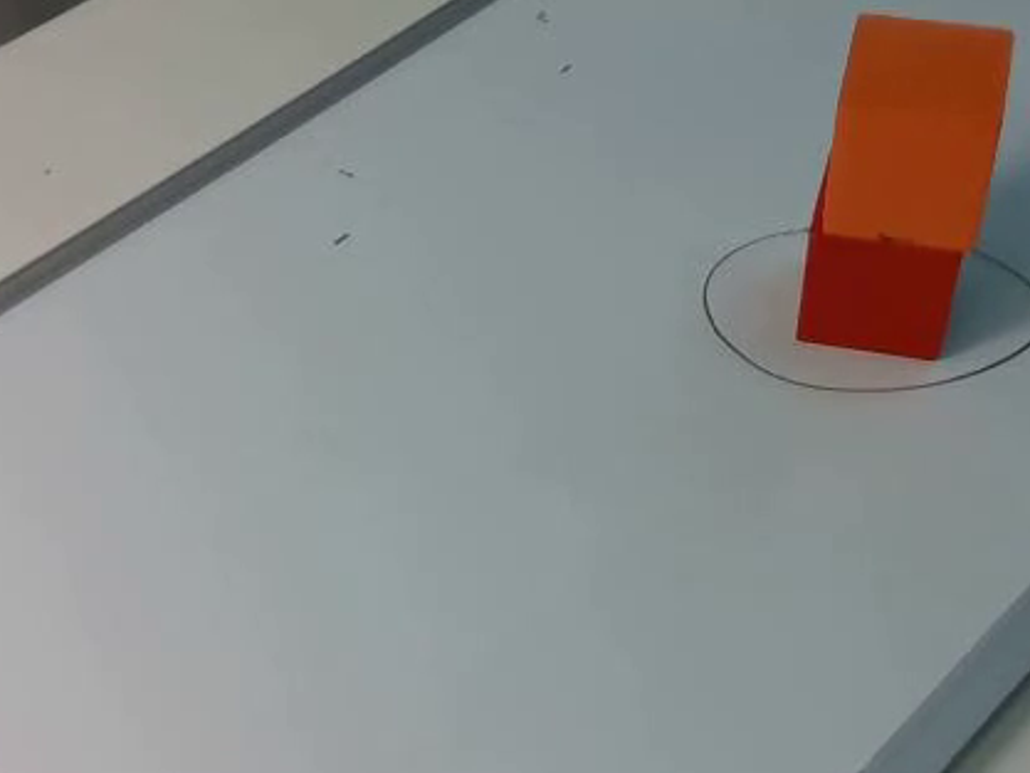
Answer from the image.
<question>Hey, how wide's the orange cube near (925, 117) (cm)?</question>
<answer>about 5.2 centimetres</answer>
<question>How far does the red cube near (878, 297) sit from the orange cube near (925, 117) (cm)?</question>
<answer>about 7.1 centimetres</answer>
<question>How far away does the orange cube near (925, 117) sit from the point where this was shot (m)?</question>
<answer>about 0.460 metres</answer>
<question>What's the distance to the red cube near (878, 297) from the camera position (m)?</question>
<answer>about 0.514 metres</answer>
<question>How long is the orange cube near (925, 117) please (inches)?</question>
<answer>about 4.4 inches</answer>
